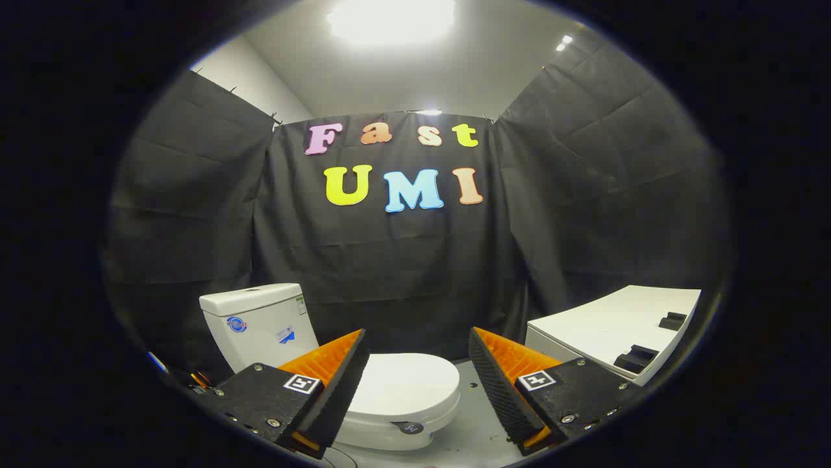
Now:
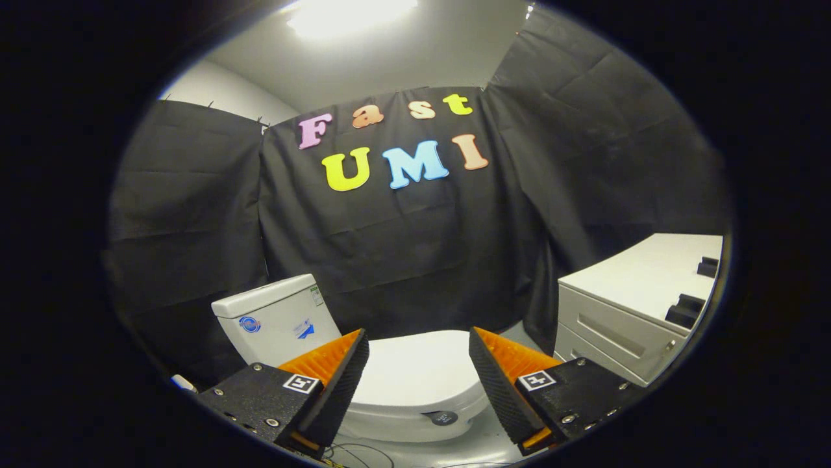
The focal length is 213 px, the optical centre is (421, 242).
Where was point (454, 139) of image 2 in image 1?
[455, 171]
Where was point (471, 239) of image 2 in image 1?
[453, 270]
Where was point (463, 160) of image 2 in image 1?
[459, 193]
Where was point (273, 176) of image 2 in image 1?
[275, 177]
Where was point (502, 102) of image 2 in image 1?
[509, 139]
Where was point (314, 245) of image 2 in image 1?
[302, 252]
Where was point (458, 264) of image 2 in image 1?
[437, 293]
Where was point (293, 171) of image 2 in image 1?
[295, 176]
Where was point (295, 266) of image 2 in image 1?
[280, 270]
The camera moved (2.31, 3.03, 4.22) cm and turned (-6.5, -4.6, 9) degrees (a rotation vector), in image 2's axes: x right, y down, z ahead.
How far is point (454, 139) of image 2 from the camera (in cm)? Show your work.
Same point in image 1: (455, 171)
Lens distortion: too large to triangulate
Depth by eye ≈ 130.0 cm
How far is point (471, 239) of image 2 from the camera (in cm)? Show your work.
Same point in image 1: (453, 270)
Lens distortion: small
Corrected for the turn = (453, 270) rotated by (6.5, 4.6, -9) degrees = (473, 239)
Parallax in x = 473 - 471 = 2 px, too small to triangulate
Depth by eye ≈ 123.0 cm
